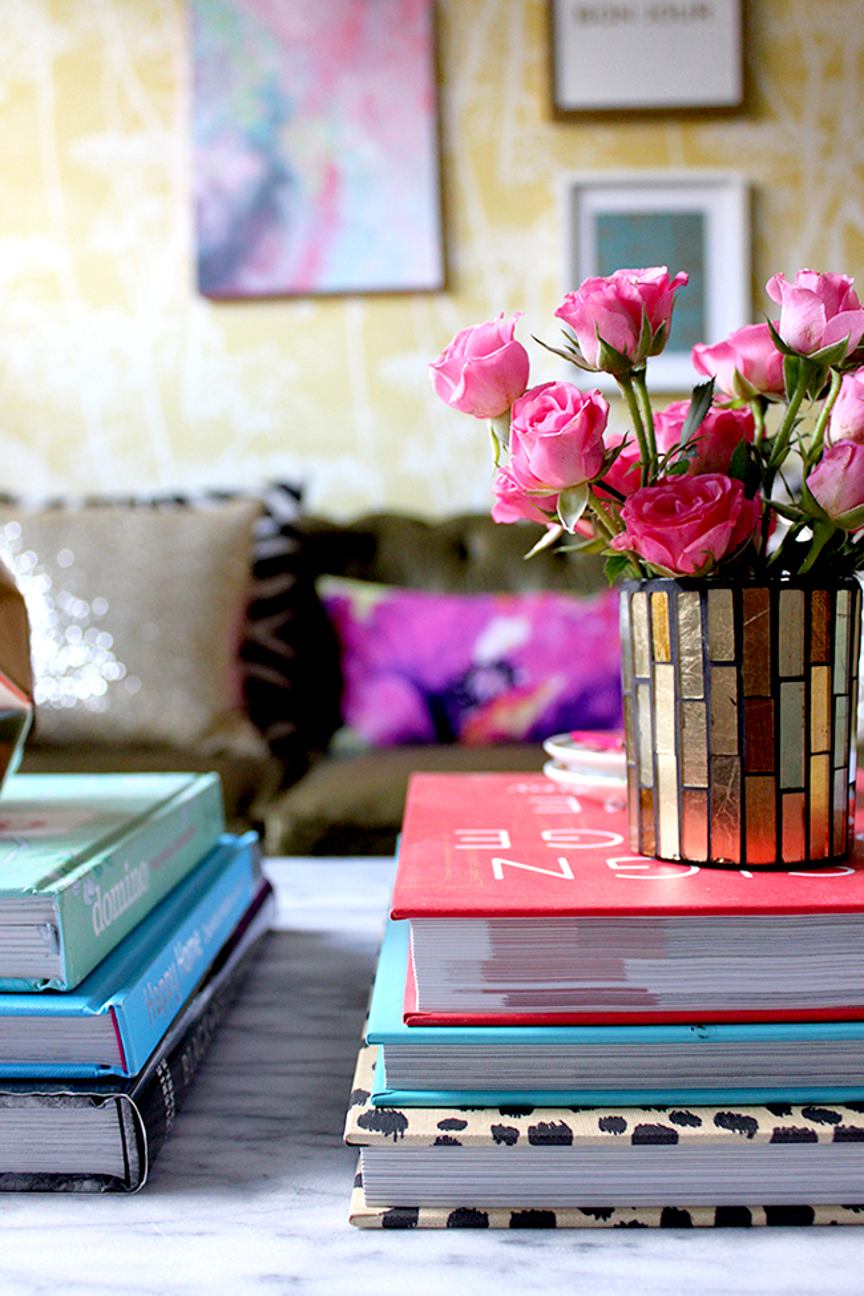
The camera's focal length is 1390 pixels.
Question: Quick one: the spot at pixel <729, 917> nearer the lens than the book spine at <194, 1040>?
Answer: yes

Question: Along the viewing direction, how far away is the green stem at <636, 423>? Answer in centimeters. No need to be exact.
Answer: around 60 centimeters

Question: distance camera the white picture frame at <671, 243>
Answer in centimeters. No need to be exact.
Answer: around 215 centimeters

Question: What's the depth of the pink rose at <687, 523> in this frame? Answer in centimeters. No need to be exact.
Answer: around 56 centimeters

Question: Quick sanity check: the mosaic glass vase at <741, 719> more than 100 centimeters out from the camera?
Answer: no

